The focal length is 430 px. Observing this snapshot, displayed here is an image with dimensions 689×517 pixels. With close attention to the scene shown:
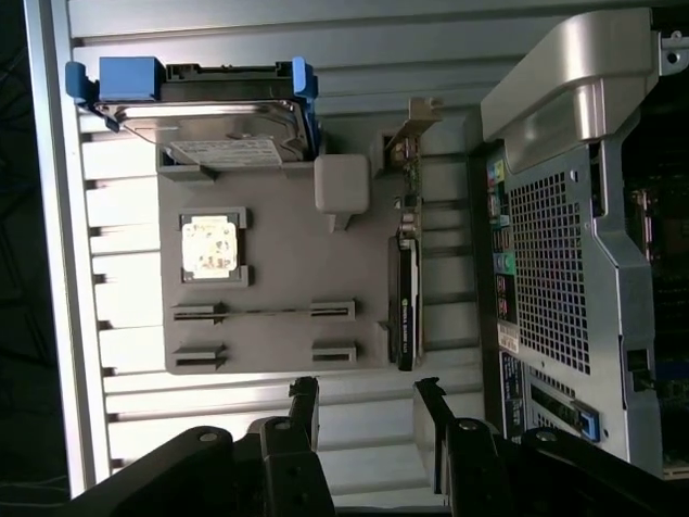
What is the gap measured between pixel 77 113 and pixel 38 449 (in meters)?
1.265

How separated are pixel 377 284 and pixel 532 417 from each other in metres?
0.165

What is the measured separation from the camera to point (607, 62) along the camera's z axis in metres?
0.196

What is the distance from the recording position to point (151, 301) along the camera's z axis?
362 millimetres

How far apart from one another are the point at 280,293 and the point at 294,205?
74 mm

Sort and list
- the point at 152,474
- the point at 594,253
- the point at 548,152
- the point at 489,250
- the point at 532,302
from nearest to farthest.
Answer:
the point at 152,474 → the point at 594,253 → the point at 548,152 → the point at 532,302 → the point at 489,250

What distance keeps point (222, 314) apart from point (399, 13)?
29.1cm

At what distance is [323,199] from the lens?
8.62 inches

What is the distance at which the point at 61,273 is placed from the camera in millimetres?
359

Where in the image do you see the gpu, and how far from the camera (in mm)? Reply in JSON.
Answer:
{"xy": [405, 307], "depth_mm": 284}

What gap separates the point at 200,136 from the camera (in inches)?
9.80

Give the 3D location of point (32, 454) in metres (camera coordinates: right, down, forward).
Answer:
(-0.903, 0.566, 1.209)

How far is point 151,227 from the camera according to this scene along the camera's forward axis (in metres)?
0.361

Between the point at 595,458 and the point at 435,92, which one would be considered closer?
the point at 595,458

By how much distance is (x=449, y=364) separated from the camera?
0.366 m

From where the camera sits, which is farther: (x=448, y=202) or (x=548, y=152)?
(x=448, y=202)

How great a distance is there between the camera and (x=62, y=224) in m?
0.359

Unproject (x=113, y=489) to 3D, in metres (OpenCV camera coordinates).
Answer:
(-0.044, 0.044, 0.079)
